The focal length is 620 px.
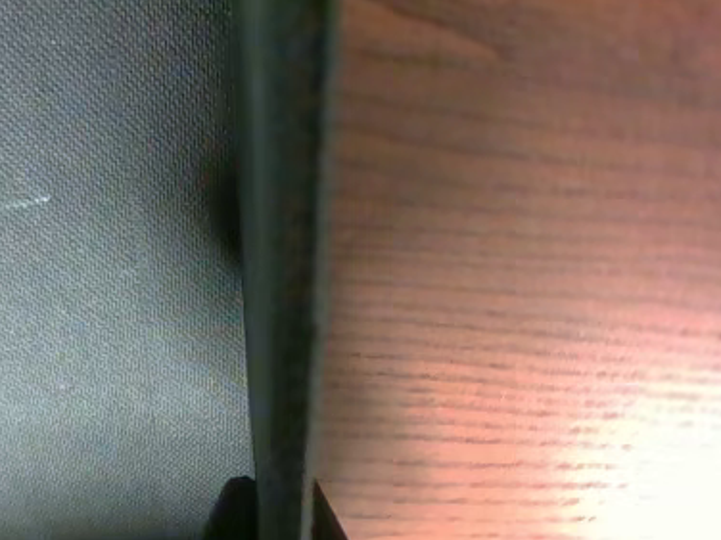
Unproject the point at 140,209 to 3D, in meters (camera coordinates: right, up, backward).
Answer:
(-0.037, 0.010, -0.100)

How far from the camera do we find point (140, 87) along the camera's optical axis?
0.094 metres

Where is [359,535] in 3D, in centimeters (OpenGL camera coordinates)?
(0.0, -6.1, -14.1)

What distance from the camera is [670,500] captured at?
0.162 meters

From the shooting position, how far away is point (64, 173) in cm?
9.5

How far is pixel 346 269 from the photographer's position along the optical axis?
0.117m

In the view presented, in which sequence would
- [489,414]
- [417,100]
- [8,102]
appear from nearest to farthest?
[8,102], [417,100], [489,414]

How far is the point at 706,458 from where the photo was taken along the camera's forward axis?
0.160m

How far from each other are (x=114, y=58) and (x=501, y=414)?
0.343 ft

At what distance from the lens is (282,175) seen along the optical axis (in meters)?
0.106

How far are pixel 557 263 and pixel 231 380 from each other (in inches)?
2.67

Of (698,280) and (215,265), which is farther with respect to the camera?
(698,280)

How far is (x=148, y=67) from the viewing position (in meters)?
0.094

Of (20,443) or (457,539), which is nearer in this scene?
(20,443)

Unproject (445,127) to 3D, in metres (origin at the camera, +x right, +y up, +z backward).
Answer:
(0.014, 0.025, -0.113)

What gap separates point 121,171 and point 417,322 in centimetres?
6.3

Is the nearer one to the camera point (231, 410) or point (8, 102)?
point (8, 102)

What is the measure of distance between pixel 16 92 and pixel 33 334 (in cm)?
4.1

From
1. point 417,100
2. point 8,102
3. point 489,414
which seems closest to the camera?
point 8,102

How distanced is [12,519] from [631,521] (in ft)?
0.472

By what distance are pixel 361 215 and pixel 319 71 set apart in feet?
0.086

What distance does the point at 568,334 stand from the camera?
136 mm

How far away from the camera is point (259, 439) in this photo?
12.0 cm
